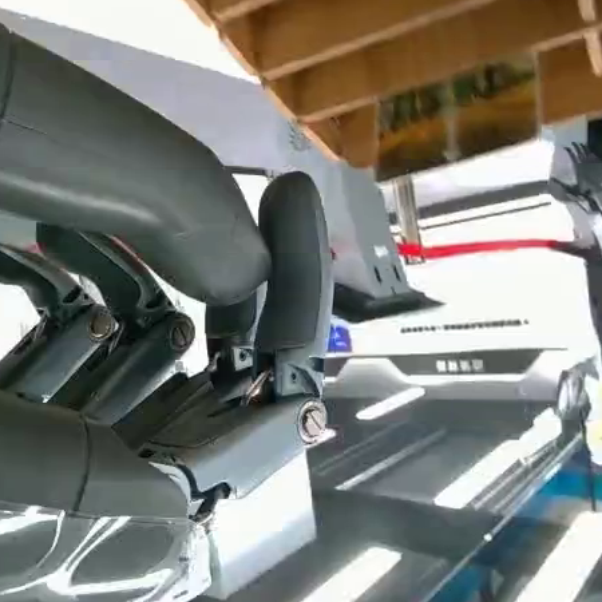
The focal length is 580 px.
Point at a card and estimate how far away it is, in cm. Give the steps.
Position in the image: (454, 102)
Edge pixels: (377, 139), (535, 93)
Apparent span = sqrt((535 - 377)^2 + (139 - 93)^2) = 165 px
Real span ≈ 5.1 cm
Depth = focal length * real span / apparent span = 580 * 5.1 / 165 = 17.9 cm
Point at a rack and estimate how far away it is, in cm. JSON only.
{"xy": [507, 35], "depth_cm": 18.0}
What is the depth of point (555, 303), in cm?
694.9
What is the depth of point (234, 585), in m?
3.582
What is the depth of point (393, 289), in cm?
155.6
